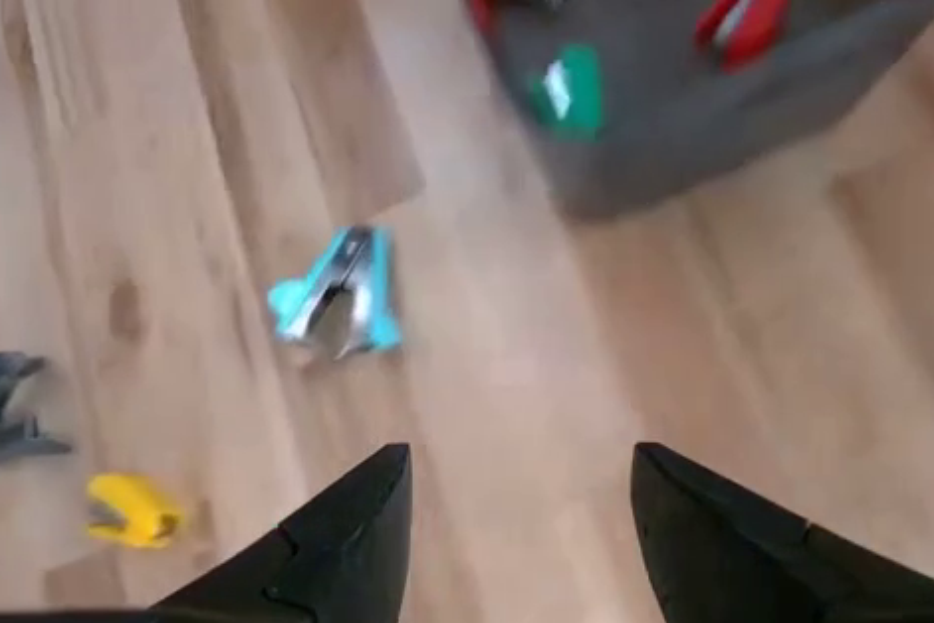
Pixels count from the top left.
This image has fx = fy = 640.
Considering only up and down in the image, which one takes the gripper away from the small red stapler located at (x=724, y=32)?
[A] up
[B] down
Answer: B
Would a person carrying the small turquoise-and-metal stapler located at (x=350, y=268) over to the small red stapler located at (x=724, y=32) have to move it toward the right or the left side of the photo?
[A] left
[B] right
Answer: B
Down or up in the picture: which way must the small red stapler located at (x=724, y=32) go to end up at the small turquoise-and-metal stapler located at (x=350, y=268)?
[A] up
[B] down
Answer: B
